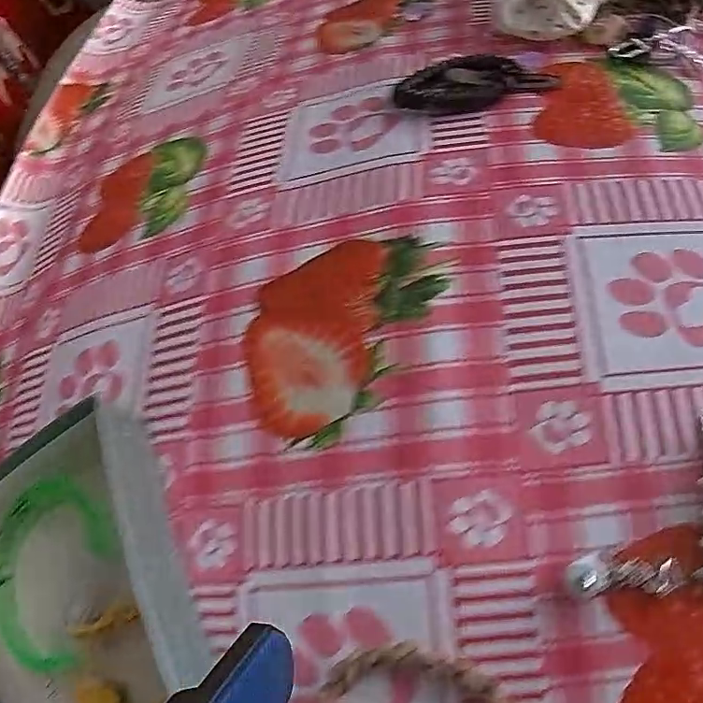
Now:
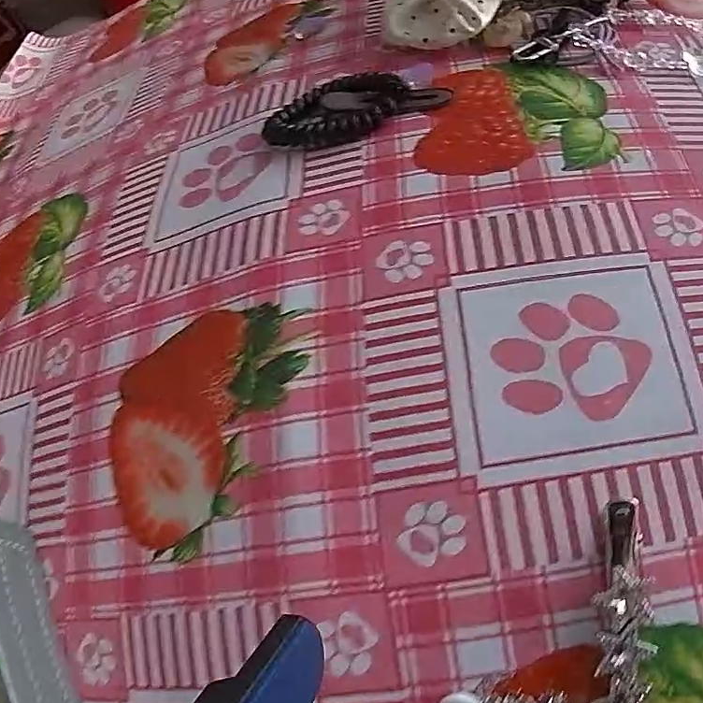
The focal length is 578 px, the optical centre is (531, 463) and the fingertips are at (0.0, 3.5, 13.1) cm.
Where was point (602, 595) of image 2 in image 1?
out of view
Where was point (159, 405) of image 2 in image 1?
[299, 315]
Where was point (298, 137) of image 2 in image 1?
[424, 103]
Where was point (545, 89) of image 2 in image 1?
[639, 83]
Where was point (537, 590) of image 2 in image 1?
[649, 477]
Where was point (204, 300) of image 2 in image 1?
[343, 230]
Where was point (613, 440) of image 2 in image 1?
out of view
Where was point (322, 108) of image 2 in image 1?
[445, 81]
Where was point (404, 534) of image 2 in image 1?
[537, 426]
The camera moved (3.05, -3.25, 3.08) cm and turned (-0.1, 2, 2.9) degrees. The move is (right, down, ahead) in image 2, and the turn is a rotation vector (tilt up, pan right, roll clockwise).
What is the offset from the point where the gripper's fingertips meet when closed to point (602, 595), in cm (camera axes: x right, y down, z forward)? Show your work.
In image 1: out of view, so can't triangulate
Estimated depth ≈ 14.8 cm
Right of the camera = (x - centre x) * depth / focal length = (602 - 531) * 14.8 / 578 = 1.8 cm
Down from the camera = (y - centre y) * depth / focal length = (595 - 463) * 14.8 / 578 = 3.4 cm
From the fingertips = (right, down, depth) - fingertips = (1.8, 3.4, 14.8) - (0.0, 3.5, 13.1) = (1.8, -0.1, 1.7) cm
Between the fingers? no
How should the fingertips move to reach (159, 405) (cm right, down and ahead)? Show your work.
In image 1: (299, 315)
Lens distortion: too large to triangulate
Estimated depth ≈ 17.1 cm
Right of the camera ≈ -13.0 cm
Down from the camera ≈ -2.0 cm
From the fingertips = (right, down, depth) - fingertips = (-13.0, -2.0, 17.1) - (0.0, 3.5, 13.1) = (-13.0, -5.5, 4.0) cm
Between the fingers? no
